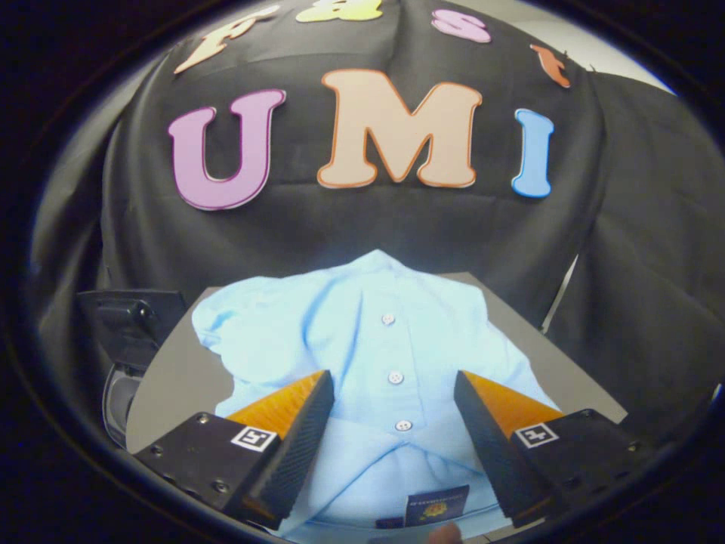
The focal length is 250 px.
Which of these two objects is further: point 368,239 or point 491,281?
point 491,281

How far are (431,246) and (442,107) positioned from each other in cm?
36.9

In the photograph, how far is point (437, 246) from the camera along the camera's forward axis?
55.9 centimetres

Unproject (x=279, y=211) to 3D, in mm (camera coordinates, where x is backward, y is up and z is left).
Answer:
(-492, 147, 178)

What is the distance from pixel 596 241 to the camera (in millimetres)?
589

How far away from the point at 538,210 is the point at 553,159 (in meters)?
0.184

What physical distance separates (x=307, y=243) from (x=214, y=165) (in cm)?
31.0

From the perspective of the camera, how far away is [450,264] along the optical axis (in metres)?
0.587

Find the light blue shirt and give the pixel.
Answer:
(370, 333)

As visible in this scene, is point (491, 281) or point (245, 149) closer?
point (245, 149)

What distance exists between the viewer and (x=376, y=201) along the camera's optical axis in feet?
1.620

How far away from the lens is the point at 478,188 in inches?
19.38

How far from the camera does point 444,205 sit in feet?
1.669

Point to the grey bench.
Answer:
[173, 385]

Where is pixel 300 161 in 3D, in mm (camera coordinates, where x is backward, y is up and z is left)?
(-432, 247, 128)

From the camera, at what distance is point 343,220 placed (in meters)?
0.511

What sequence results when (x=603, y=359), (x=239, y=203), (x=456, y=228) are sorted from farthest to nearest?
(x=603, y=359) → (x=456, y=228) → (x=239, y=203)

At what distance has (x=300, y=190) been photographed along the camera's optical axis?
1.542 ft

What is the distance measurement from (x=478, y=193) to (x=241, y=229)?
1.794ft
